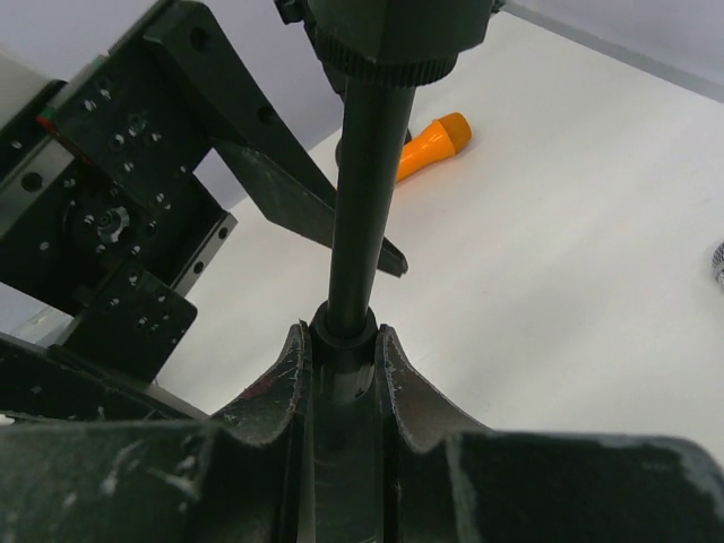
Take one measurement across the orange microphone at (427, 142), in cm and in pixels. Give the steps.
Physical size ~ 4.0 cm
Edge pixels: (423, 132), (437, 161)
Size in the image = sqrt((437 - 423)**2 + (161 - 132)**2) = 32 px
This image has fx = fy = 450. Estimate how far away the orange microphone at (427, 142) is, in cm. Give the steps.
Distance from the camera = focal length * physical size / size in the image = 450 * 4.0 / 32 = 56.2 cm
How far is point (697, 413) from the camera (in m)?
0.337
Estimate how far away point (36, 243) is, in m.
0.146
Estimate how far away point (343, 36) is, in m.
0.064
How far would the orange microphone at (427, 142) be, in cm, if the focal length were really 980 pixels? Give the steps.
Distance from the camera = focal length * physical size / size in the image = 980 * 4.0 / 32 = 122.5 cm
